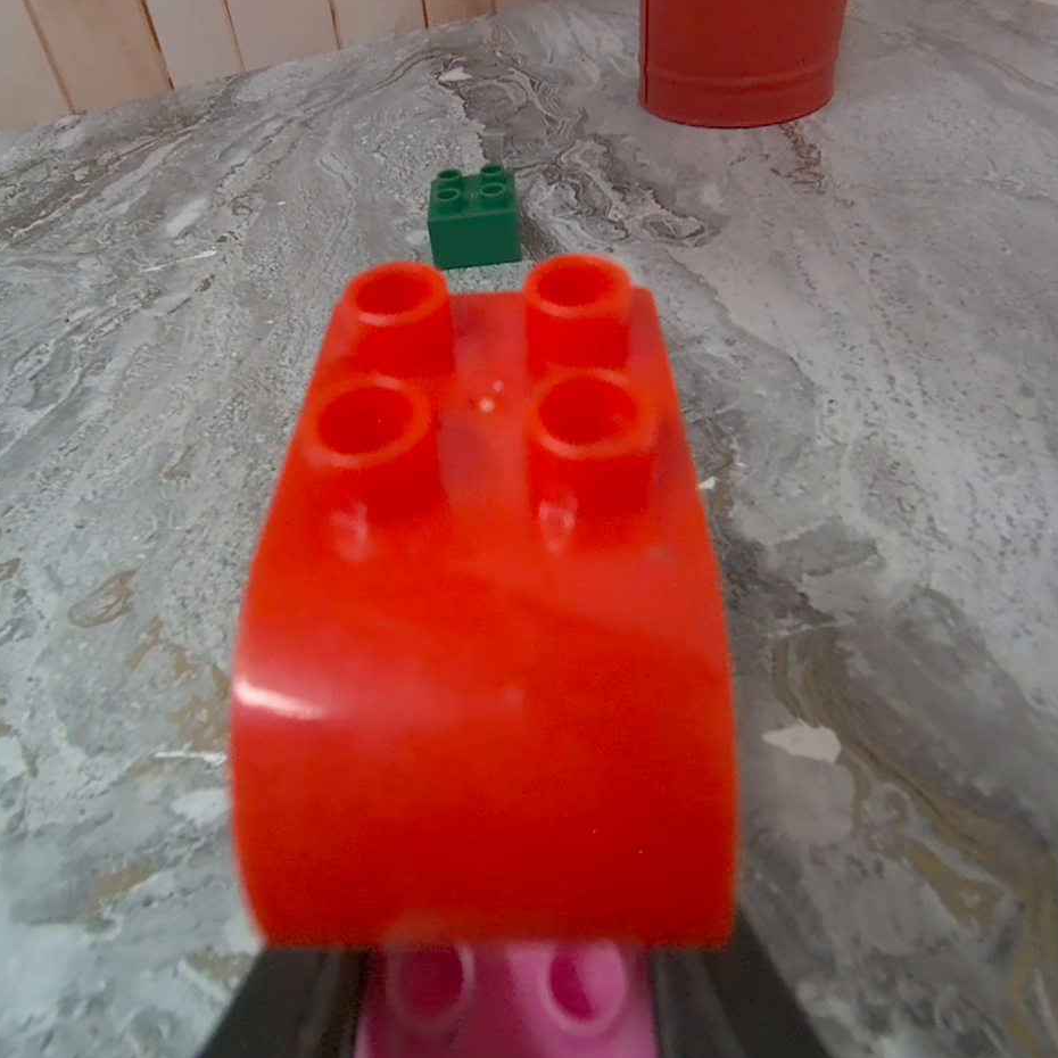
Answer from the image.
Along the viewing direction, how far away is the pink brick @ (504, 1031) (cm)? Close to 6.7cm.
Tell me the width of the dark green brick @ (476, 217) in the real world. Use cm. 3.2cm or so.
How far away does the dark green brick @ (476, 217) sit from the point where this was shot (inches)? Approximately 10.6in.
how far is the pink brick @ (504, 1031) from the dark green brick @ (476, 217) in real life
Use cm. About 23.2cm, straight-line.
